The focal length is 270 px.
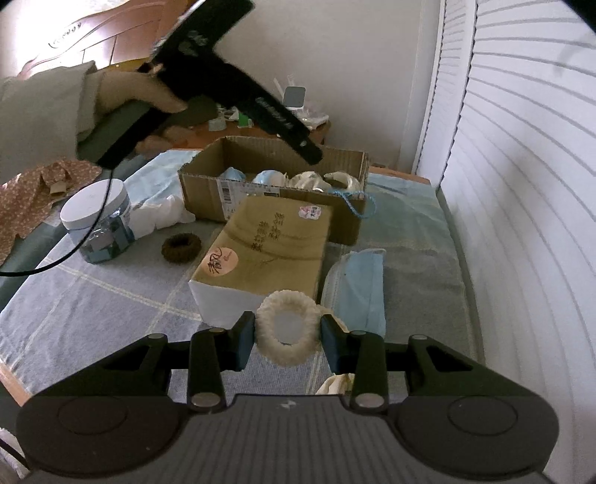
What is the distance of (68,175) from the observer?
0.614 m

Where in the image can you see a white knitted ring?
(287, 328)

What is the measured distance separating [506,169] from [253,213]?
0.933 ft

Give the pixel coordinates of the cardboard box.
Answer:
(276, 175)

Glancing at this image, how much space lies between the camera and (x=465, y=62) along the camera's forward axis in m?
0.315

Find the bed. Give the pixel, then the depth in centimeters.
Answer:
[93,298], 25.6 centimeters

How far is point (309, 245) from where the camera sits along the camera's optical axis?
0.758 feet

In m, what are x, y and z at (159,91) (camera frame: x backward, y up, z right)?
(-0.165, 0.123, -0.097)

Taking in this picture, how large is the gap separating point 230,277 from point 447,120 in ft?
2.131

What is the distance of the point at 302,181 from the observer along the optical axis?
346 millimetres

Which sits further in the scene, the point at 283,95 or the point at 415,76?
the point at 283,95

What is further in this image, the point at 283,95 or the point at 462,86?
the point at 283,95

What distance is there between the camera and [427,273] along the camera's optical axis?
0.280m

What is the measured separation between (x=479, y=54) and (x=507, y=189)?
250 mm

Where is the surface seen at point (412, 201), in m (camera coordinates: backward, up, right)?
(-0.401, 0.086, 0.194)

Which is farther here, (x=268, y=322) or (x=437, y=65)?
(x=437, y=65)

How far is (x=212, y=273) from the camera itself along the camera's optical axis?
20.7 cm

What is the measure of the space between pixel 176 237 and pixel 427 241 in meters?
0.310

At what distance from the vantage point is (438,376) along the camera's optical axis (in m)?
0.060

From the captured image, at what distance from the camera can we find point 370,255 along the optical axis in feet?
0.827
